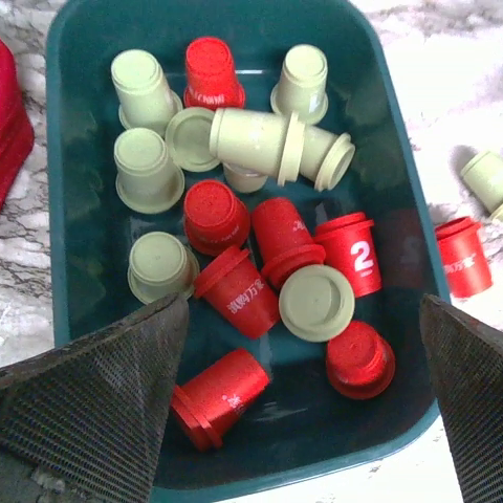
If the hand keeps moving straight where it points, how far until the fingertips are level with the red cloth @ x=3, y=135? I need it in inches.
4.2in
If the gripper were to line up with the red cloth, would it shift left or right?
Left
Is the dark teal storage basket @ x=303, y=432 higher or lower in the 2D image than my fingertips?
Lower
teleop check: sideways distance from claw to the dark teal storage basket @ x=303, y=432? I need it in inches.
Right 0.2in
